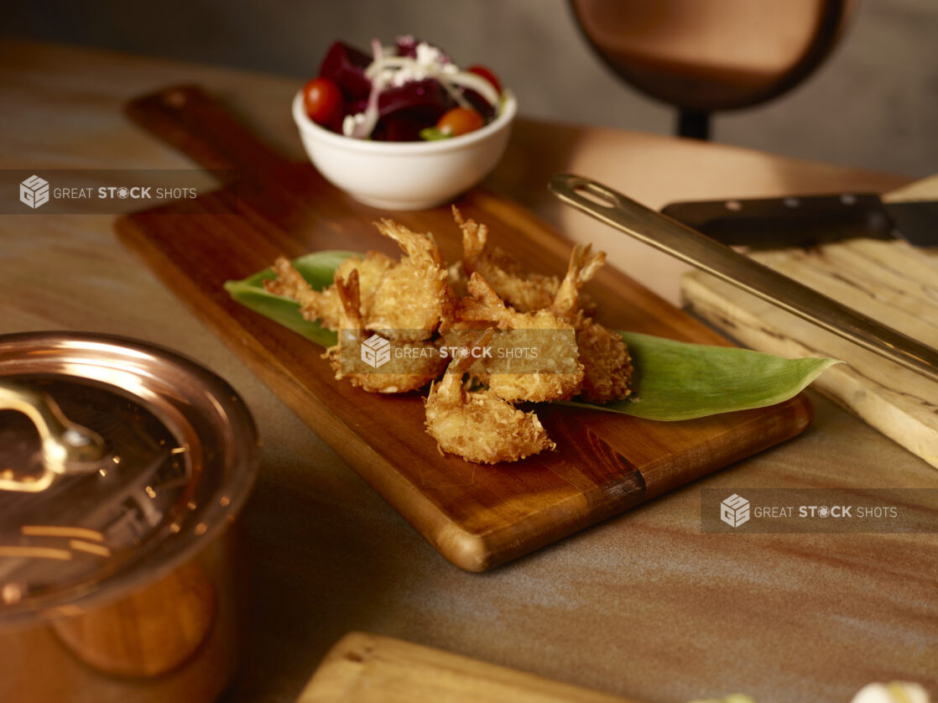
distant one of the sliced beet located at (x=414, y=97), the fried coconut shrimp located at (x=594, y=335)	sliced beet
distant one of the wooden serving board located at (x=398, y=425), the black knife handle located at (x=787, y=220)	black knife handle
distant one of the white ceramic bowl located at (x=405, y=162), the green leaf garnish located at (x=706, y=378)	white ceramic bowl
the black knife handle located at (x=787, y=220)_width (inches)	1
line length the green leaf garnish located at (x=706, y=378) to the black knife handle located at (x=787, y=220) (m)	0.15
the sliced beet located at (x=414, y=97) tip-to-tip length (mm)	40
